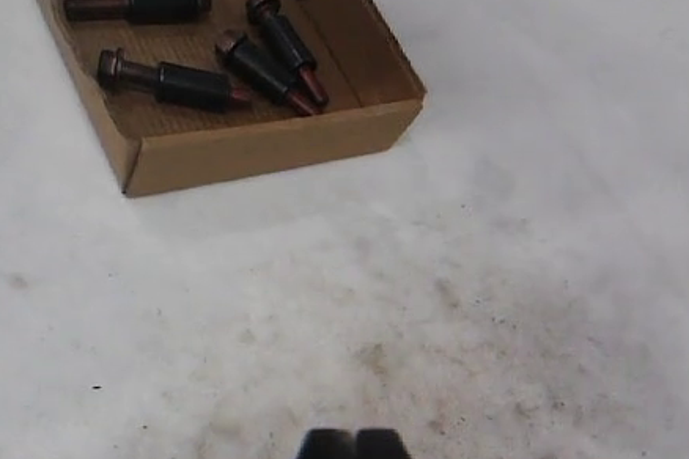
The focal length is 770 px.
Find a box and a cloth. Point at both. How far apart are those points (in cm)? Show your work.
Box: at (272, 145), depth ≈ 35.9 cm
Cloth: at (585, 321), depth ≈ 41.1 cm
Difference across the image ≈ 18.2 cm
Depth difference = 41.1 - 35.9 = 5.2 cm
Total distance = sqrt(difference across the image^2 + depth difference^2) = sqrt(18.2^2 + 5.2^2) = 18.9 cm
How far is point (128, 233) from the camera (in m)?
0.338
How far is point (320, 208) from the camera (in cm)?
38.5
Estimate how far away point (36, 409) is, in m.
0.286
